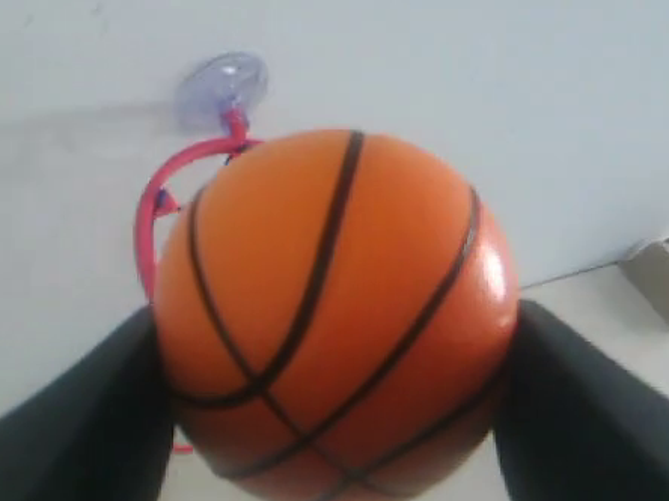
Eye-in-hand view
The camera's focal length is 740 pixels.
Comparing how far the point at <76, 14> and the point at <368, 161> are from the camera, the farther is the point at <76, 14>.
The distance from the camera to the point at <336, 44> is 28.9 cm.
The z-distance from the camera to the point at <208, 239> is 9.6 cm.
As for the point at <318, 94> and the point at <546, 134>, the farther away is the point at <546, 134>.
The direct distance between the point at <318, 94> and the point at <368, 161> works out to 21.7 cm.
